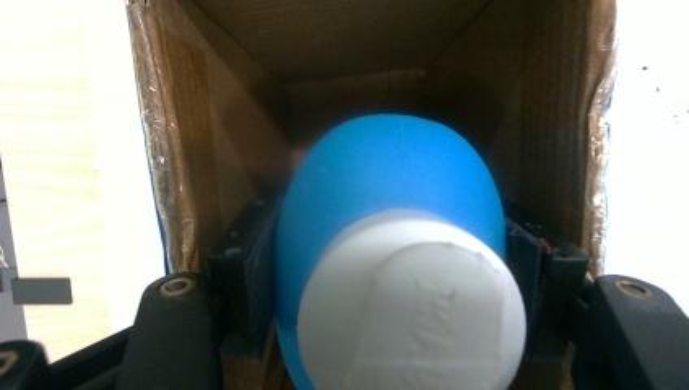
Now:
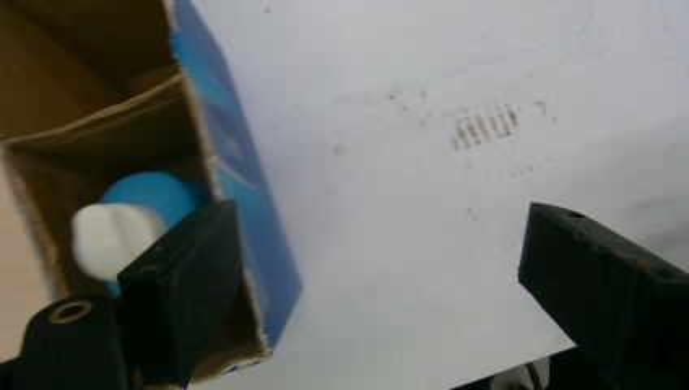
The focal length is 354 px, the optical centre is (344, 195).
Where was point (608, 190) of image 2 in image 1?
out of view
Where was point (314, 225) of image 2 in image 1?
hidden
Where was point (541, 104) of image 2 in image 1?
out of view
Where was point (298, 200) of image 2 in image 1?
hidden
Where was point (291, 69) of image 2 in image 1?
out of view
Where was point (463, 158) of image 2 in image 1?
out of view
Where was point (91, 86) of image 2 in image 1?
out of view
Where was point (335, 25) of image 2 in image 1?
out of view
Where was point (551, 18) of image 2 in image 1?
out of view
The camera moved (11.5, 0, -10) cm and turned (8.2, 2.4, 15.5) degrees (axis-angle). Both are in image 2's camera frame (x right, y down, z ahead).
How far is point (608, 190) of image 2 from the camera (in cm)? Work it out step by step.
Match in image 1: out of view, so can't triangulate
Estimated depth ≈ 35.7 cm
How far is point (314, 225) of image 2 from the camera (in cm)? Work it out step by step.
Match in image 1: hidden, so can't triangulate
Estimated depth ≈ 34.5 cm
